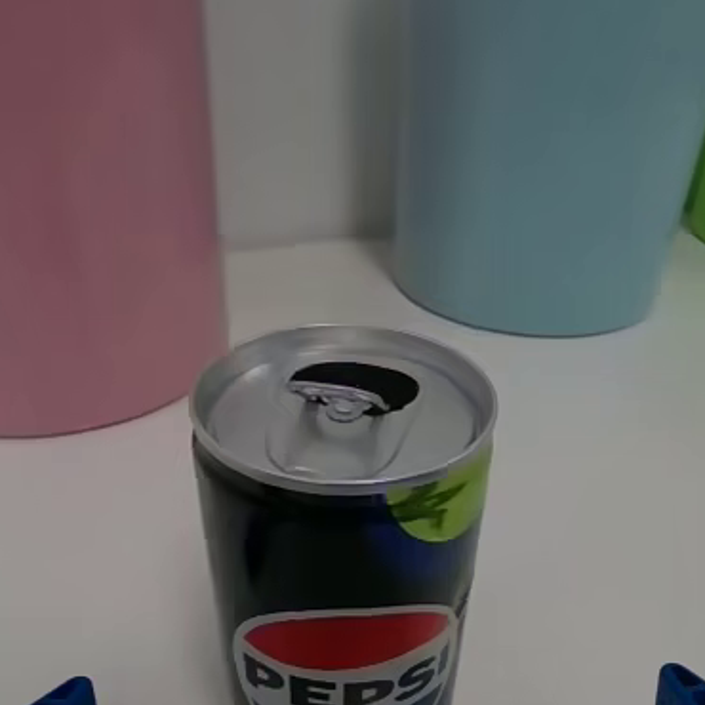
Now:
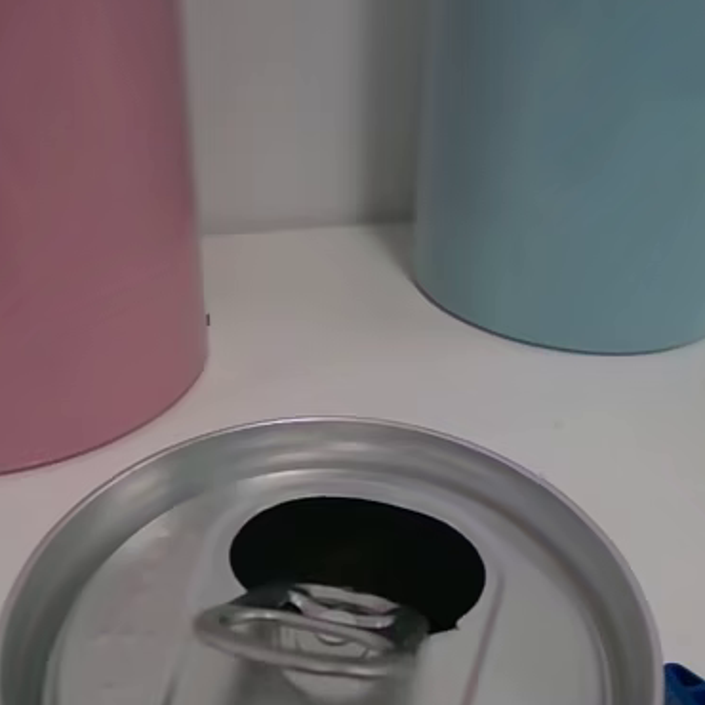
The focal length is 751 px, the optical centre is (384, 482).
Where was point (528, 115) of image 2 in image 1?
[480, 146]
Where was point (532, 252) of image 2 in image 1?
[488, 254]
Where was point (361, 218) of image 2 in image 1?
[350, 232]
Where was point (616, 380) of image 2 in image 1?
[560, 356]
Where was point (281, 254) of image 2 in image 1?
[283, 263]
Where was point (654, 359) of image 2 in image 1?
[592, 340]
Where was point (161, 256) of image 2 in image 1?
[195, 261]
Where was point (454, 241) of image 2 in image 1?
[426, 247]
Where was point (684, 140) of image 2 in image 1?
[602, 163]
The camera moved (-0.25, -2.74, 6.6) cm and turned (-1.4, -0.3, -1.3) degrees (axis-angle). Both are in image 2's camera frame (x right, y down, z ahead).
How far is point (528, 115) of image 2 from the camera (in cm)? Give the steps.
Match in image 1: (480, 146)
Lens distortion: small
Without the rotation = (480, 146) rotated by (1.4, 0.3, 1.3) degrees = (493, 126)
Shift in x = 493 − 528 = -35 px
Pixels from centre = 493 − 384 = 109 px
Depth = (focal length × move right − pixels from centre × move ahead) ÷ shift = (751 × (-0.25) − 109 × 6.6) ÷ (-35) = (-187.75 − 719.4) ÷ (-35) = -907.15 ÷ (-35) = 25.9 cm
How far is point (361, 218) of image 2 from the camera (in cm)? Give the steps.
Match in image 1: (350, 232)
Lens distortion: small
Without the rotation = (350, 232) rotated by (1.4, 0.3, 1.3) degrees = (360, 211)
Shift in y = 211 − 218 = -7 px, too small to triangulate
Estimated depth ≈ 40.7 cm
